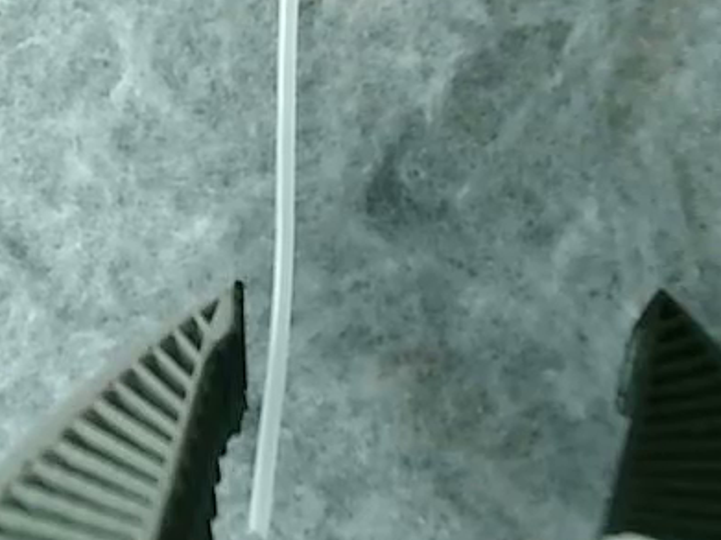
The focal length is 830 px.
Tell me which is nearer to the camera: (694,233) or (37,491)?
(37,491)

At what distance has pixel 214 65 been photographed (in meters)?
0.13

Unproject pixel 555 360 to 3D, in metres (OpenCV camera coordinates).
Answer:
(0.030, 0.014, 0.128)

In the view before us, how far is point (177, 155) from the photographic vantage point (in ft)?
0.44

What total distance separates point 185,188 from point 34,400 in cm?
4.4

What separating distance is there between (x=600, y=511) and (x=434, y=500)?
0.081 ft

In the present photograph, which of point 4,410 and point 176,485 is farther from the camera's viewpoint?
point 4,410

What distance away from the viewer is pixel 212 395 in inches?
4.14

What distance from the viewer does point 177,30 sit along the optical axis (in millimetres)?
132

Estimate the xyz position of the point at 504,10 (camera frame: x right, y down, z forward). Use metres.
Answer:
(0.022, -0.040, 0.126)

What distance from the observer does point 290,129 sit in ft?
0.43

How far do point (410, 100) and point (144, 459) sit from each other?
6.7 cm

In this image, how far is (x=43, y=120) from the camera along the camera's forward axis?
5.36 inches

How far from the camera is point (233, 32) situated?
0.13 meters

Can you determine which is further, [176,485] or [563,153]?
[563,153]

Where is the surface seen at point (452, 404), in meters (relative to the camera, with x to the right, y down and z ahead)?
(0.014, 0.021, 0.130)

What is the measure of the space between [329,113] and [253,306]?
33 millimetres

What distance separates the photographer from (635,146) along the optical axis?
0.12 metres

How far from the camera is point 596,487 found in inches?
5.05

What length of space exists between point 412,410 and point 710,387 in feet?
0.15

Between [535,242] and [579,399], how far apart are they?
0.02 m
